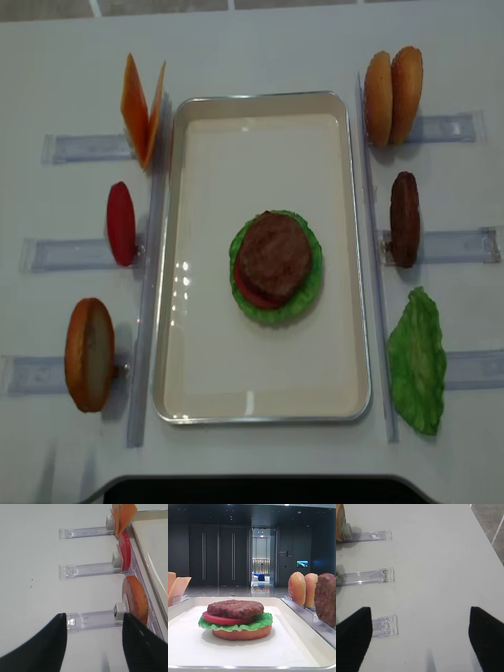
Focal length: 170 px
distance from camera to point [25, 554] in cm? 44.6
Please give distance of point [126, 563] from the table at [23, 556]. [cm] 25.9
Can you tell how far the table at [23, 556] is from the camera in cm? 44.3
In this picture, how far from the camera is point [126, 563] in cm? 35.4
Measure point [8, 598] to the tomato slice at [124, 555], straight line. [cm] 26.1
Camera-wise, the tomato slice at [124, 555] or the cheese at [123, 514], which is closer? tomato slice
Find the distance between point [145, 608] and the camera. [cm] 24.0
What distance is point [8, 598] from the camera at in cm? 37.7
